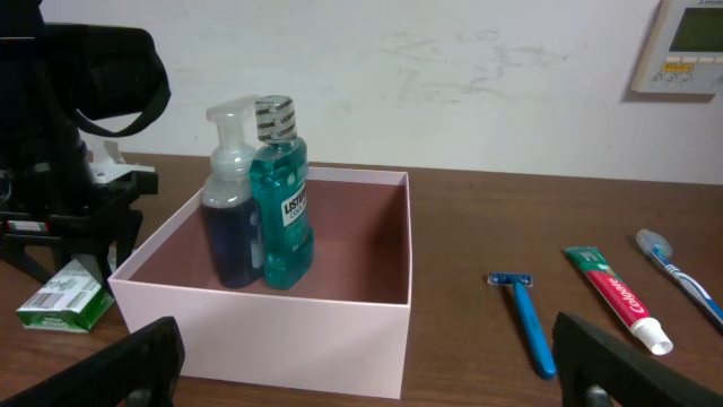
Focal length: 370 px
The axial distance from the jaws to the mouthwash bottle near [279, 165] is 8.4 inches.
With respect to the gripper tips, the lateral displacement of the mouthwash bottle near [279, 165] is 2.6 inches left.
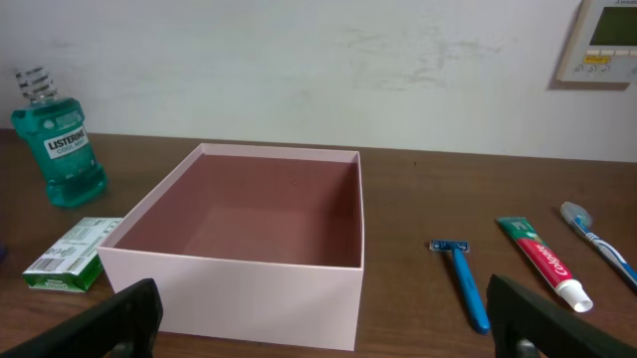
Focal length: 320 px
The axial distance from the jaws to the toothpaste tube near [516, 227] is 10.3 inches.
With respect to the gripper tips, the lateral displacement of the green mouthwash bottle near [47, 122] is 12.8 inches left.
